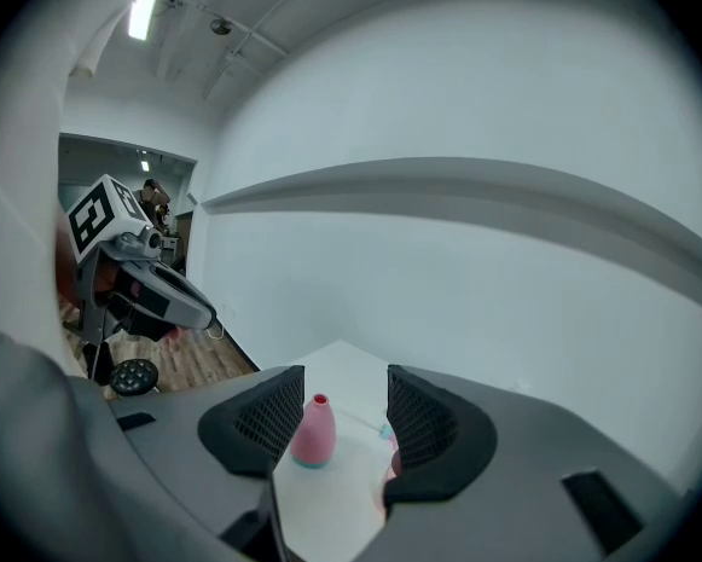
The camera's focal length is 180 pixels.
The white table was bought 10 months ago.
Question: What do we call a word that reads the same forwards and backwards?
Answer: It is called a palindrome.

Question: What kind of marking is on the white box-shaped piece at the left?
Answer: It has black-and-white square markers that look like AR tags.

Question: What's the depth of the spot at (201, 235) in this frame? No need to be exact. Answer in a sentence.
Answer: The image puts the spot at (201, 235) at a depth of 2.40 meters.

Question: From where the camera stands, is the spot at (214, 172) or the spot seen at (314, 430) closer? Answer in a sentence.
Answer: Comparing the spot at (214, 172) and the spot seen at (314, 430), the smaller distance from the camera belongs to the spot seen at (314, 430).

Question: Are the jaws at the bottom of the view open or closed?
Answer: Open

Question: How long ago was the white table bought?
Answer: 10 months ago

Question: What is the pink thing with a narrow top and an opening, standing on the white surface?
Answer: A pink bottle or vase

